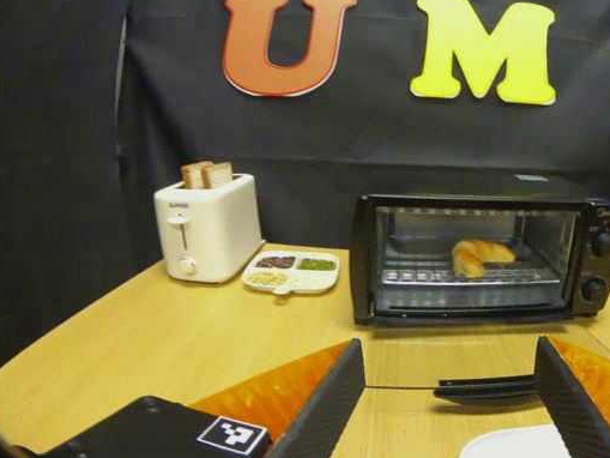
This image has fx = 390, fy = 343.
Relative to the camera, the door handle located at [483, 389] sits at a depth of 291 mm.
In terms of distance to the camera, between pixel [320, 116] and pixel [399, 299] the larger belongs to pixel [320, 116].
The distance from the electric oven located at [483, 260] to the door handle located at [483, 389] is 216 mm.
